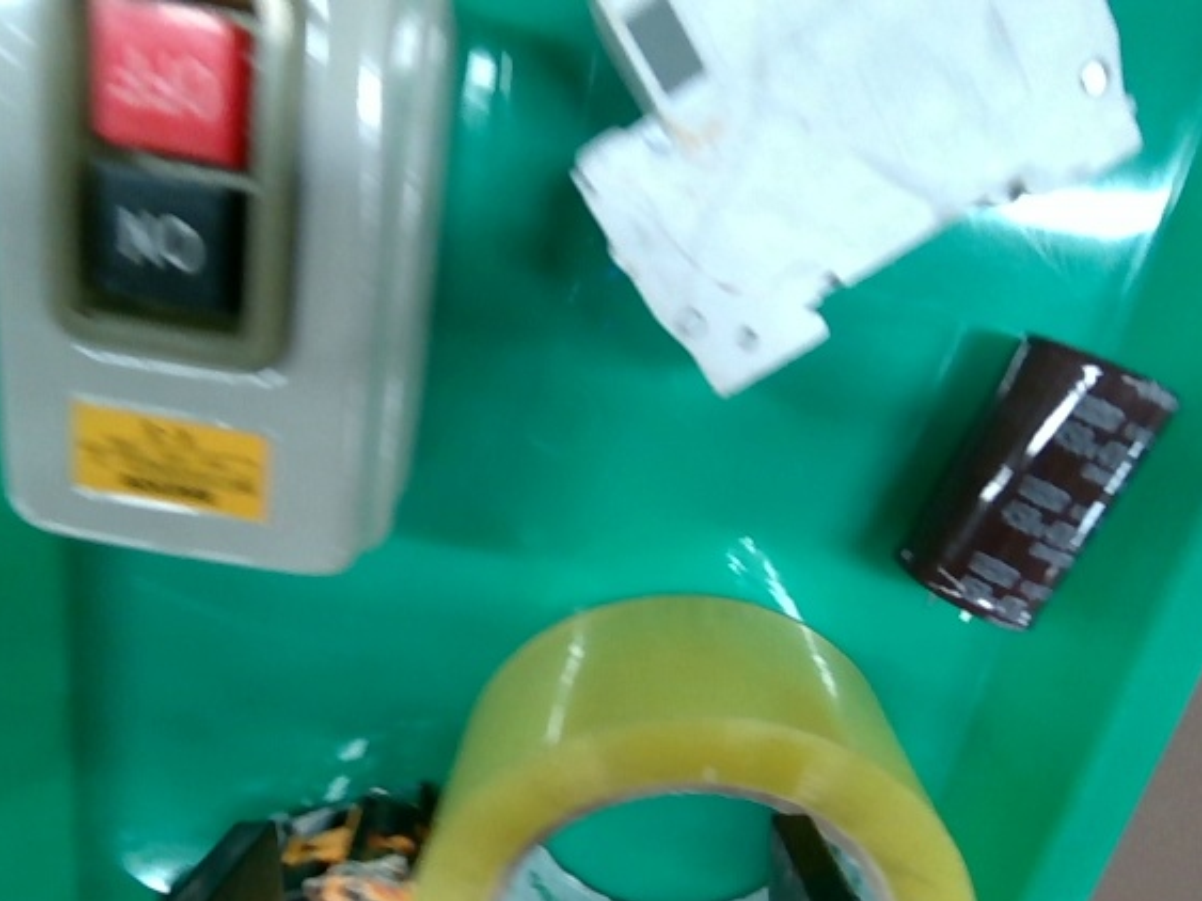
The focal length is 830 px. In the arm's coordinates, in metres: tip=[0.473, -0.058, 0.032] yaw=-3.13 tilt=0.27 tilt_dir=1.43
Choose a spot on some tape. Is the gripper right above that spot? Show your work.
Tape: pixel (652, 699)
Where the gripper would land: (529, 834)
Error right in the image ≈ 0.024 m
Error up in the image ≈ 0.031 m
Image right, in the arm's axes = (cos(yaw), sin(yaw)) = (cos(-3.13), sin(-3.13)) = (-1.000, -0.012)
Image up, in the arm's axes = (-sin(yaw), cos(yaw)) = (0.012, -1.000)
Move = error right × image right + error up × image up = 0.024 × (-1.000, -0.012) + 0.031 × (0.012, -1.000) = (-0.024, -0.031) m
New position = tip + move = (0.473, -0.058) + (-0.024, -0.031) = (0.449, -0.089) m
Length of the move = √((-0.024)² + (-0.031)²) = 0.039 m
Lined up (within 0.02 m)? 0.039 ≥ 0.02, so no
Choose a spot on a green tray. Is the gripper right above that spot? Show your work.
Green tray: pixel (101, 705)
Where the gripper would land: (529, 834)
Error right in the image ≈ -0.109 m
Error up in the image ≈ 0.005 m
Image right, in the arm's axes = (cos(yaw), sin(yaw)) = (cos(-3.13), sin(-3.13)) = (-1.000, -0.012)
Image up, in the arm's axes = (-sin(yaw), cos(yaw)) = (0.012, -1.000)
Move = error right × image right + error up × image up = -0.109 × (-1.000, -0.012) + 0.005 × (0.012, -1.000) = (0.109, -0.004) m
New position = tip + move = (0.473, -0.058) + (0.109, -0.004) = (0.582, -0.062) m
Length of the move = √(0.109² + (-0.004)²) = 0.109 m
Lined up (within 0.02 m)? 0.109 ≥ 0.02, so no
